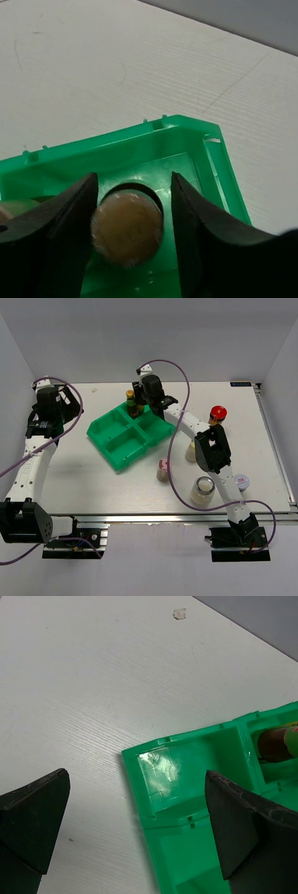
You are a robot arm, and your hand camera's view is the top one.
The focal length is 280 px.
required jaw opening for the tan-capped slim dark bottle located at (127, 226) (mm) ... 27
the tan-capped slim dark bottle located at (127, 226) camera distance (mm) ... 105
